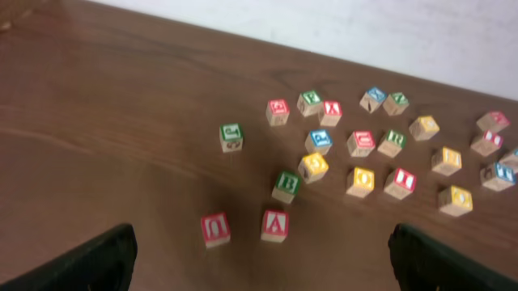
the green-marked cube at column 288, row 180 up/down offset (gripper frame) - 13.0 centimeters down
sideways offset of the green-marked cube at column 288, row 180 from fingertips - 3.8 centimeters right
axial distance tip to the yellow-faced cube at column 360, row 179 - 24.8 centimeters
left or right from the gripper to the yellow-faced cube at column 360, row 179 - right
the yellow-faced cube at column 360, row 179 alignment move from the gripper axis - 14.4 centimeters right, 13.7 centimeters down
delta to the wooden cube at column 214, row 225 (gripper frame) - 5.5 centimeters left, 15.4 centimeters down, 17.2 centimeters forward
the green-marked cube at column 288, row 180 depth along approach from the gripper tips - 23.3 centimeters
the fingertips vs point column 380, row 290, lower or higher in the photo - higher
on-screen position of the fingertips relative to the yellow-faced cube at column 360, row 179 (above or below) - below
